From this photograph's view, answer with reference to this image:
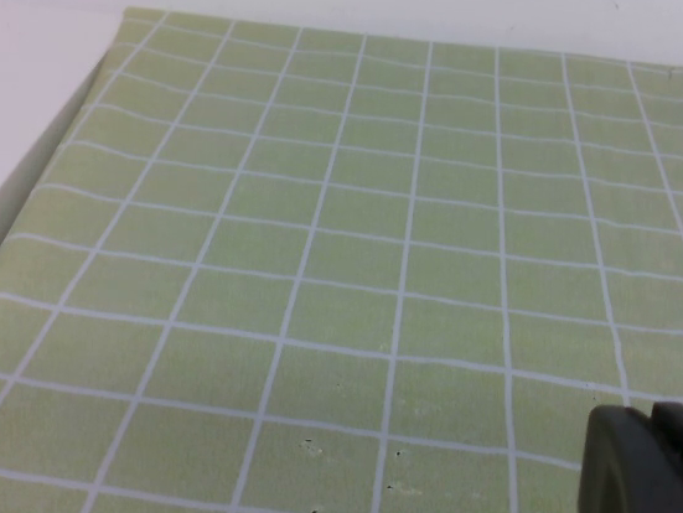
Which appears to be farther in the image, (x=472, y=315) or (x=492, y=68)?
(x=492, y=68)

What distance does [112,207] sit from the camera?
0.433 meters

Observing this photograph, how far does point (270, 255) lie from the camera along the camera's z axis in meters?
0.411

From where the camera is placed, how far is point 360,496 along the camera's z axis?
301 millimetres

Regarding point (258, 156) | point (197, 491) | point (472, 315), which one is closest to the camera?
point (197, 491)

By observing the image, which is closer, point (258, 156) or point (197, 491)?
point (197, 491)

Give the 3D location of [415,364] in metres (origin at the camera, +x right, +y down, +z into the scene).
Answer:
(0.036, 0.052, 0.356)

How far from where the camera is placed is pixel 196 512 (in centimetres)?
29.1

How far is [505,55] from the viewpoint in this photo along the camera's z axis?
0.619 metres

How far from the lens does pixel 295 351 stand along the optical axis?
35.8cm

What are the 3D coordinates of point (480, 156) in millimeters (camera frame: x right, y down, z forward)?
(93, -67, 501)

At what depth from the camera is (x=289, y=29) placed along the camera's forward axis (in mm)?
627

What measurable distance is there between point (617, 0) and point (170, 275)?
427 millimetres

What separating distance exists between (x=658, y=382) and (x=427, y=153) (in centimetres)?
21.3

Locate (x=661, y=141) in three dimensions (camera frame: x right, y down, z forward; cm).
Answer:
(22.6, -8.1, 53.1)

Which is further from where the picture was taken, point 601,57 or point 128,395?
point 601,57

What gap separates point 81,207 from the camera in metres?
0.431

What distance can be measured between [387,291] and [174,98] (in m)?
0.234

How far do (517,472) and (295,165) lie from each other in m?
0.245

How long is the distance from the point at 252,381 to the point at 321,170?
0.176 metres

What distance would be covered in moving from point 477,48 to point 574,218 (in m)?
0.226

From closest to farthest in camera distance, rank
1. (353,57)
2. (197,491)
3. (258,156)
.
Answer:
(197,491) < (258,156) < (353,57)

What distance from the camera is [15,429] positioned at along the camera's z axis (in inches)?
12.42
